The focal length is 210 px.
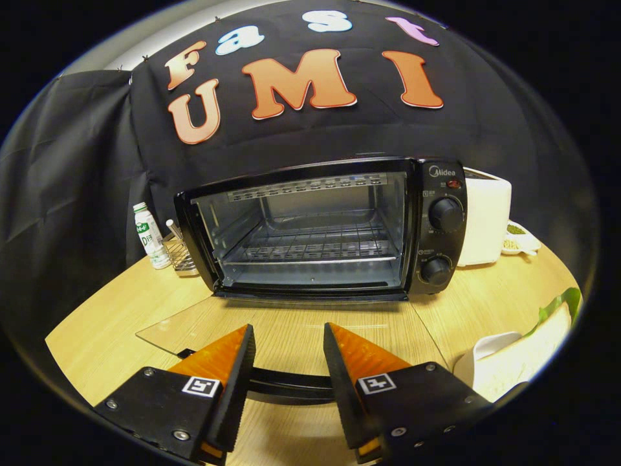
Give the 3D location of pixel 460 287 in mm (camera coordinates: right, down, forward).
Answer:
(210, 81, 228)

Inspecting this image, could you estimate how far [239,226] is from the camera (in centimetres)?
32.4

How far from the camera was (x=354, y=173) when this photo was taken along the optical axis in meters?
0.18

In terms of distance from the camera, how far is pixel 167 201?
765mm

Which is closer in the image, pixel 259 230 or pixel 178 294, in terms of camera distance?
pixel 178 294

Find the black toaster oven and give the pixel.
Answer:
(332, 227)

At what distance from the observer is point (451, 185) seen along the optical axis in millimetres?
159

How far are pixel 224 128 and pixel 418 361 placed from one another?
2.674 feet

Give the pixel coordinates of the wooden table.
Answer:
[111,331]

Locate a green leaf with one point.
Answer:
[567,296]

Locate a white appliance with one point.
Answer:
(487, 219)

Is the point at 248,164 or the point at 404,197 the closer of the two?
the point at 404,197

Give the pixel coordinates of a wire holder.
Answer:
(180, 255)

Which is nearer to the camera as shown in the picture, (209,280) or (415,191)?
(415,191)

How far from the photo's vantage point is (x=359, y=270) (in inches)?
10.40

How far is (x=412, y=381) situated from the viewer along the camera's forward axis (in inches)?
2.23

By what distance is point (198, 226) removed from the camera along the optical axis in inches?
9.15

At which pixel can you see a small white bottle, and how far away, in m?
[150, 236], 0.381 m

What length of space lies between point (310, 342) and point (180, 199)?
0.785 feet

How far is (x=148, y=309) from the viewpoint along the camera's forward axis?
266 millimetres

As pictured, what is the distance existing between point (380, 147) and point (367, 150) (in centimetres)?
4.0

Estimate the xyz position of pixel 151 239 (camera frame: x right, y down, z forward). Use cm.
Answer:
(-36.0, 1.2, 38.3)

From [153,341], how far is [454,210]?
40.6 cm
